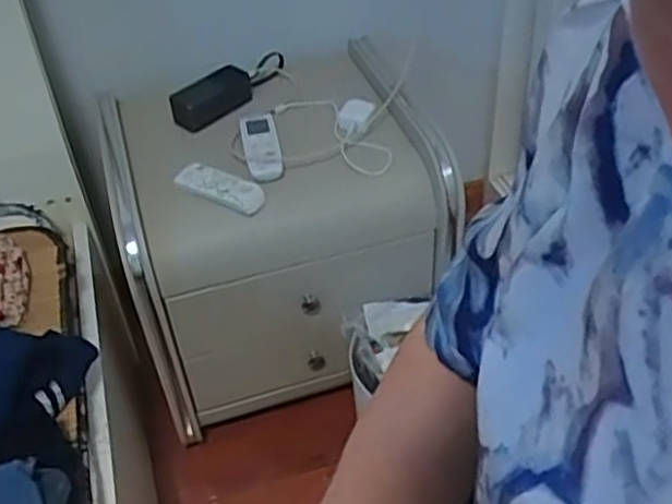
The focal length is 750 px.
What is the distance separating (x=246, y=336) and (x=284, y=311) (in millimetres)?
76

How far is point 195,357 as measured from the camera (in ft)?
3.789

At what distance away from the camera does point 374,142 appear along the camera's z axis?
1149 mm

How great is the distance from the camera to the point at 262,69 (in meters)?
1.285

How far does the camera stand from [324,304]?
1141mm

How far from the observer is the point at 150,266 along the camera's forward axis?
1.054 m

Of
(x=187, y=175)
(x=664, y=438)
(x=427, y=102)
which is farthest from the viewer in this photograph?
(x=427, y=102)

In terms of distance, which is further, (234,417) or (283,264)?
(234,417)

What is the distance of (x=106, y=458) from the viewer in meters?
0.875

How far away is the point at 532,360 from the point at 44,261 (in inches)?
34.42

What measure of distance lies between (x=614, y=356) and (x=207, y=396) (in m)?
1.017

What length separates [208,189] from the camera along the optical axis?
3.557 ft

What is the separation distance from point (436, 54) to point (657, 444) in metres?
1.059

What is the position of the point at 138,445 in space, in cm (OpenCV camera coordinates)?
(-34.2, 33.4, 128.8)

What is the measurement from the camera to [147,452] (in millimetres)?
1298

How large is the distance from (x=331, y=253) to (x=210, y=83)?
352 mm

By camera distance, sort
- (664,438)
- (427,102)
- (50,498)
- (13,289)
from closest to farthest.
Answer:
(664,438) < (50,498) < (13,289) < (427,102)

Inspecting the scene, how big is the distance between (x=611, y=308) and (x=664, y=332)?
0.065ft

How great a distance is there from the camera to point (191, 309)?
3.578 ft

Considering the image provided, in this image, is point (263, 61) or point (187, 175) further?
point (263, 61)

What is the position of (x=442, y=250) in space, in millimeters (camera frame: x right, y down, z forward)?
(152, -2, 1085)

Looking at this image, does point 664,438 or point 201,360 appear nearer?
point 664,438

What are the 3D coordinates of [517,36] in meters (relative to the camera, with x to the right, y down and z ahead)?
(0.322, -0.382, 1.350)
